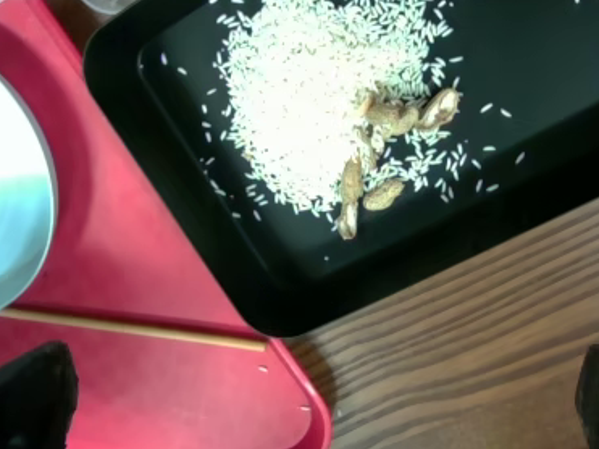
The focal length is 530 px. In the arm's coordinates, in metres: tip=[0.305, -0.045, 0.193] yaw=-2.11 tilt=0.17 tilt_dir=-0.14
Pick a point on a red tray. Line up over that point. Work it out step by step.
Red tray: at (196, 406)
Going straight down, the gripper lands at: (352, 143)
Error right in the image ≈ -0.103 m
Error up in the image ≈ -0.185 m
Image right, in the arm's axes = (cos(yaw), sin(yaw)) = (cos(-2.11), sin(-2.11)) = (-0.513, -0.858)
Image up, in the arm's axes = (-sin(yaw), cos(yaw)) = (0.858, -0.513)
Move = error right × image right + error up × image up = -0.103 × (-0.513, -0.858) + (-0.185) × (0.858, -0.513) = (-0.106, 0.183) m
Goal = tip + move = (0.305, -0.045) + (-0.106, 0.183) = (0.199, 0.138) m
Distance to move = √((-0.106)² + 0.183²) = 0.211 m
Lined up to begin with (within 0.02 m)? 0.211 ≥ 0.02, so no
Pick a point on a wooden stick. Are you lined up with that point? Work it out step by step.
Wooden stick: at (157, 331)
Going straight down, the gripper lands at: (352, 143)
Error right in the image ≈ -0.124 m
Error up in the image ≈ -0.128 m
Image right, in the arm's axes = (cos(yaw), sin(yaw)) = (cos(-2.11), sin(-2.11)) = (-0.513, -0.858)
Image up, in the arm's axes = (-sin(yaw), cos(yaw)) = (0.858, -0.513)
Move = error right × image right + error up × image up = -0.124 × (-0.513, -0.858) + (-0.128) × (0.858, -0.513) = (-0.046, 0.172) m
Goal = tip + move = (0.305, -0.045) + (-0.046, 0.172) = (0.259, 0.127) m
Distance to move = √((-0.046)² + 0.172²) = 0.178 m
Lined up (within 0.02 m)? 0.178 ≥ 0.02, so no
